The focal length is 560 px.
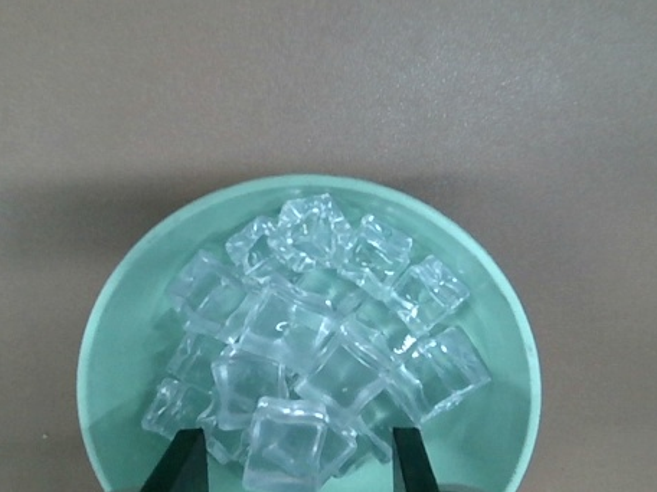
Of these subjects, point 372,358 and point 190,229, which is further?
point 372,358

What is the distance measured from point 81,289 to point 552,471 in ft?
0.65

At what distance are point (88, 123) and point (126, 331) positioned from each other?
0.08 m

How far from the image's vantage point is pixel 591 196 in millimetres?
202

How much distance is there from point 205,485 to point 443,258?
95 mm

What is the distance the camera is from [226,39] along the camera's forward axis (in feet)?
0.64

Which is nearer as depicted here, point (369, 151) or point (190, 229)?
point (190, 229)

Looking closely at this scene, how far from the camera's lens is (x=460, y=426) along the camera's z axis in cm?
18.4

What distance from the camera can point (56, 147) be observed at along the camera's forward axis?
0.20m

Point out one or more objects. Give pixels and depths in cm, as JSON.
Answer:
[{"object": "pale green bowl", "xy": [131, 322], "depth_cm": 17.0}, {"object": "ice", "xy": [310, 358], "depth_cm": 18.5}]

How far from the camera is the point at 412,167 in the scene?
201 mm

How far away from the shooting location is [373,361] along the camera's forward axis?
0.19 m

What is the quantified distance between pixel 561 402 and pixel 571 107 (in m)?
0.11

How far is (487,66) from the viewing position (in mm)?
195

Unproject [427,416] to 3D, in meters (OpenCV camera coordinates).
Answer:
(0.033, 0.057, 0.185)

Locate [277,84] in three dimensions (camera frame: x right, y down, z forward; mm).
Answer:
(-18, -57, 197)

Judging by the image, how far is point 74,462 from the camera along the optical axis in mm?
224

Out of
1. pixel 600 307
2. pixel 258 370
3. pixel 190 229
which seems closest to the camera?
pixel 190 229
